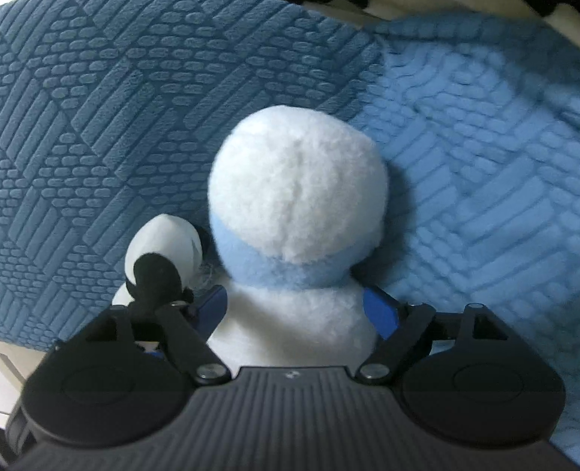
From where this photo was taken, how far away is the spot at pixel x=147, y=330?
7.8 cm
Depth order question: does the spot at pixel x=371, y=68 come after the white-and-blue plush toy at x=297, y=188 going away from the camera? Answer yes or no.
yes
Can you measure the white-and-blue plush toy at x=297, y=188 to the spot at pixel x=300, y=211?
1.1 cm
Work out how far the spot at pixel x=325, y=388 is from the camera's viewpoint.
5.4 cm
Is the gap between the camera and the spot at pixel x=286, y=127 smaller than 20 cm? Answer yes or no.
yes
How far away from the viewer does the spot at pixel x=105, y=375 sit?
5.0 cm
